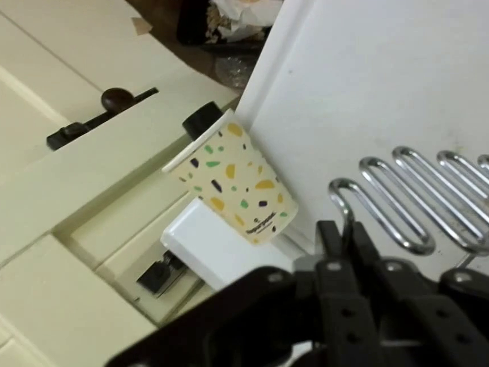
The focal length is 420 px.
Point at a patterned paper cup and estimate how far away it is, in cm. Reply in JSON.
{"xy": [222, 169], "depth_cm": 35.8}
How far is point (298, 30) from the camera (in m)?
0.299
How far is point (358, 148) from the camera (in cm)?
32.7
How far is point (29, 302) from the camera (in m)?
0.443
